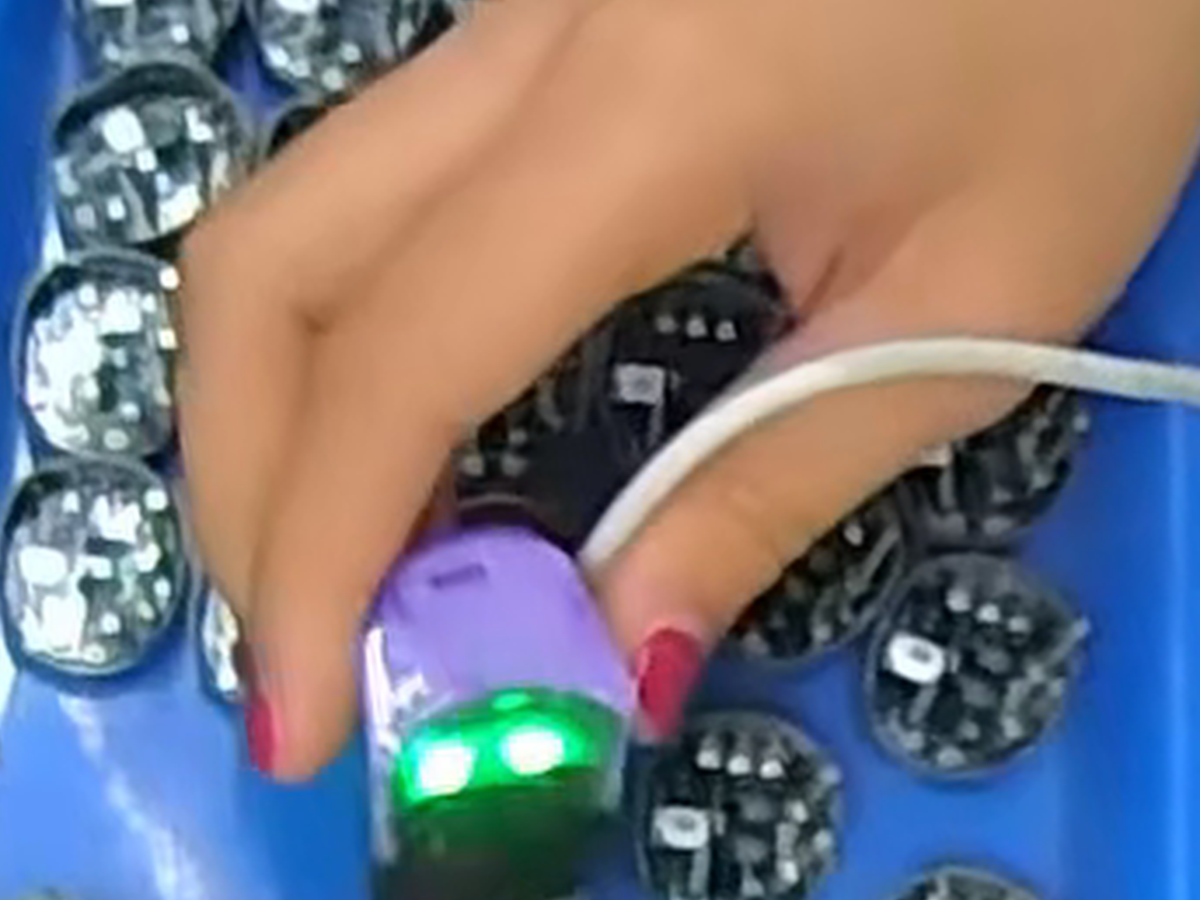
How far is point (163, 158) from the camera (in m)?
0.324
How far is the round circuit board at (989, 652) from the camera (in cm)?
30.6
